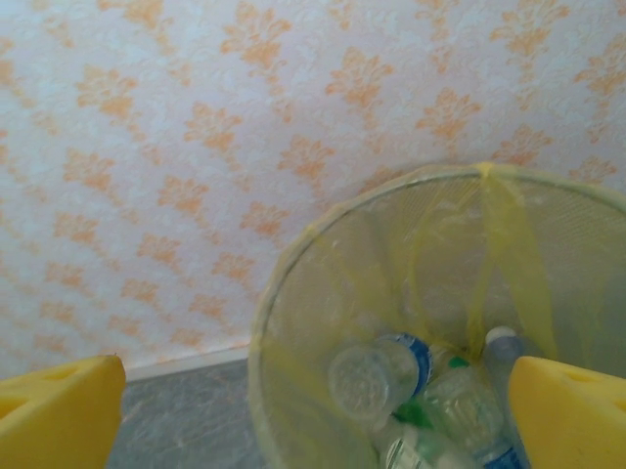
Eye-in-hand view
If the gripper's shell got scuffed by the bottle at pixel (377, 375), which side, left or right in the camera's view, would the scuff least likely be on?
Left
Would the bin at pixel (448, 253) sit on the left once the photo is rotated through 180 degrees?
Yes
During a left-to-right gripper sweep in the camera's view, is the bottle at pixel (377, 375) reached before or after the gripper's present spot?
After
